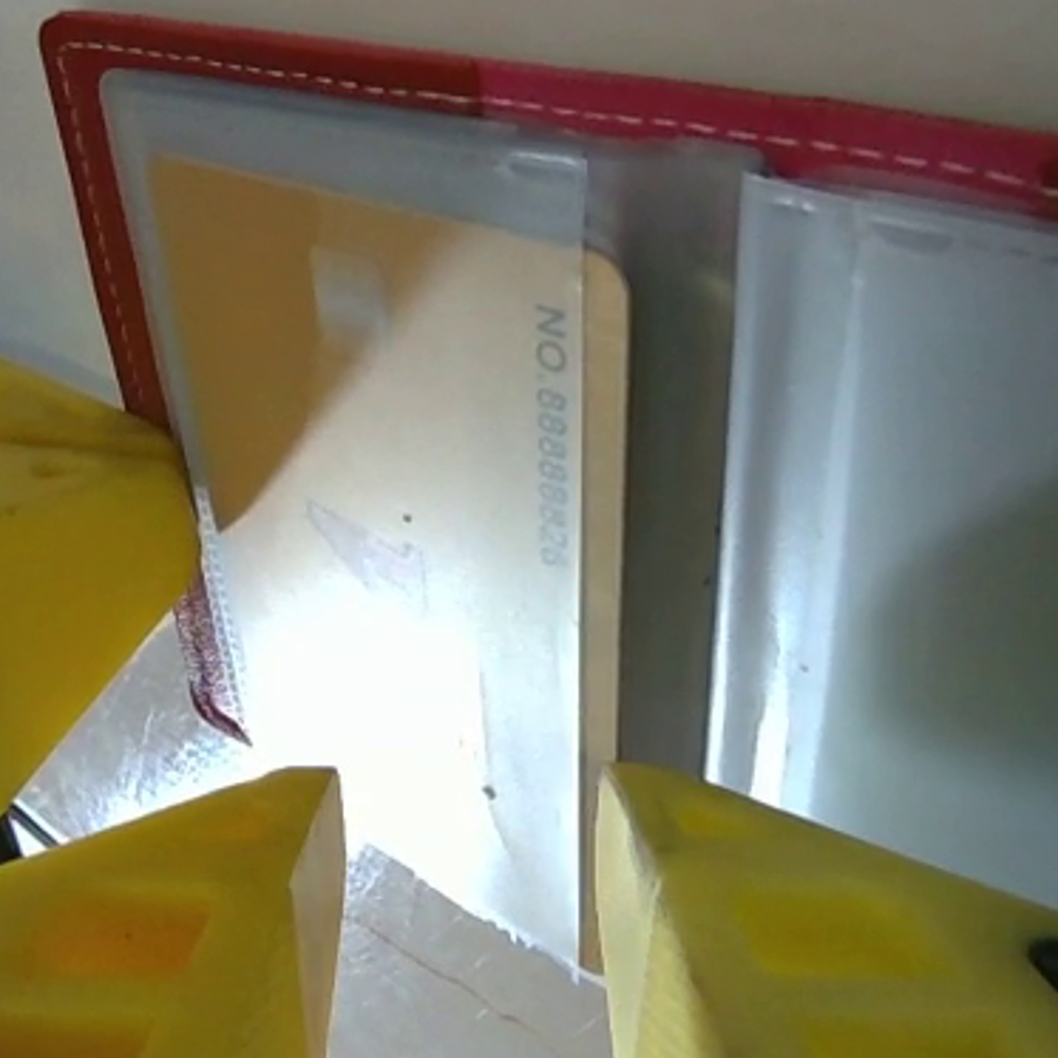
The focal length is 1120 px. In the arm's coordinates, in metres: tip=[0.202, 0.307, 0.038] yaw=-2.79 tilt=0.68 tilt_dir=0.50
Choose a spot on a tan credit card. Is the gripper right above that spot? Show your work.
Tan credit card: at (432, 619)
Going straight down, the gripper lands at: (573, 718)
Offset right in the picture ≈ -0.017 m
Offset up in the picture ≈ 0.003 m
Picture right, in the arm's axes = (cos(yaw), sin(yaw)) = (cos(-2.79), sin(-2.79)) = (-0.939, -0.344)
Picture up, in the arm's axes = (-sin(yaw), cos(yaw)) = (0.344, -0.939)
Move = offset right · picture right + offset up · picture up = -0.017 · (-0.939, -0.344) + 0.003 · (0.344, -0.939) = (0.017, 0.003) m
New position = tip + move = (0.202, 0.307) + (0.017, 0.003) = (0.219, 0.310) m
Length of the move = √(0.017² + 0.003²) = 0.017 m
Lined up (within 0.02 m)? 0.017 < 0.02, so yes
